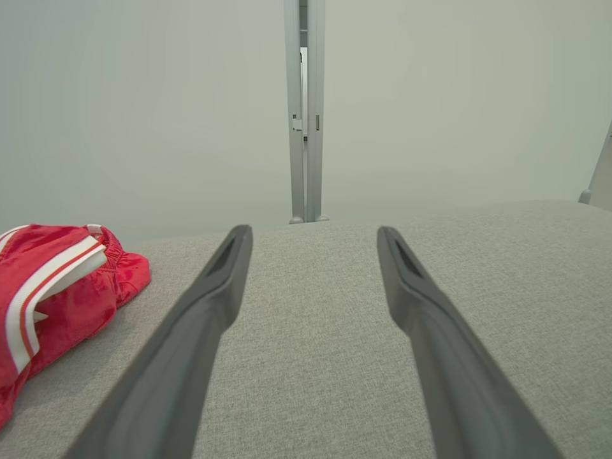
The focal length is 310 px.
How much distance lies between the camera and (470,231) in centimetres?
46.8

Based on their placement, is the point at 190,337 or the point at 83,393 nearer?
the point at 190,337

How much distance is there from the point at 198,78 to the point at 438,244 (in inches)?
22.60

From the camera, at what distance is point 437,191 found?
0.894m

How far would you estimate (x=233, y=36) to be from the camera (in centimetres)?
62.3

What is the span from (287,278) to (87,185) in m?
0.595

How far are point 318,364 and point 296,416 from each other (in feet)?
0.148

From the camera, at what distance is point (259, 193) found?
78.7 centimetres

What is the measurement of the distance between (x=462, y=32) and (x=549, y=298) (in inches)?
26.50

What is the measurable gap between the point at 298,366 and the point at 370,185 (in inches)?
25.62

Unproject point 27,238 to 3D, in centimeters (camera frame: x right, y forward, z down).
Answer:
(-21.5, 23.2, 0.7)

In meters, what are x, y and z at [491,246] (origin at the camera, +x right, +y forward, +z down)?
(0.252, 0.422, 0.023)

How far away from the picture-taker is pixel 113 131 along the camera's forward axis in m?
0.652

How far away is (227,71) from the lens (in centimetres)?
64.8

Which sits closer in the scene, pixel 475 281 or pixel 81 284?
pixel 81 284

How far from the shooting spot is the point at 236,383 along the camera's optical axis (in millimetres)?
245

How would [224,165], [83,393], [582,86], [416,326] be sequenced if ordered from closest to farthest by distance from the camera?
[416,326] → [83,393] → [224,165] → [582,86]

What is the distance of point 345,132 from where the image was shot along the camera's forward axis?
0.757 m

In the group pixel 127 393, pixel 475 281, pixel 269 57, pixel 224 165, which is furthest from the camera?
pixel 224 165

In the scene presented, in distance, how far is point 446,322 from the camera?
7.0 cm

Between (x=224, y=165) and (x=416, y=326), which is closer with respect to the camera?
(x=416, y=326)

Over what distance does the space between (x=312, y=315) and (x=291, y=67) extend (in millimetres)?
575

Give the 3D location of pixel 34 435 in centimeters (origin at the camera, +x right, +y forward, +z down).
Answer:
(-19.0, 21.0, 14.5)
